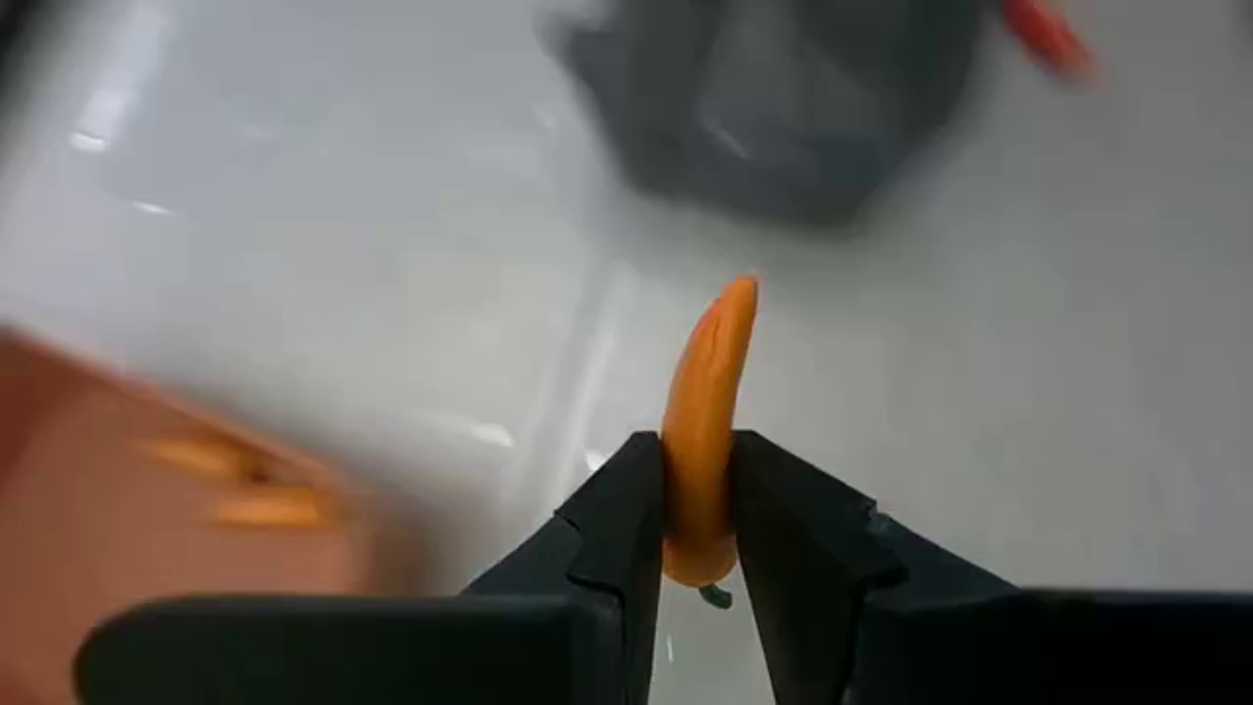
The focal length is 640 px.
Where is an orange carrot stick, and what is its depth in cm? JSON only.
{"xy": [703, 420], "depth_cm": 9.9}
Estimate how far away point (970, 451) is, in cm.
24.3
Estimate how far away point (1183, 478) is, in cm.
23.4
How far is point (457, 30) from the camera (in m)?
0.305
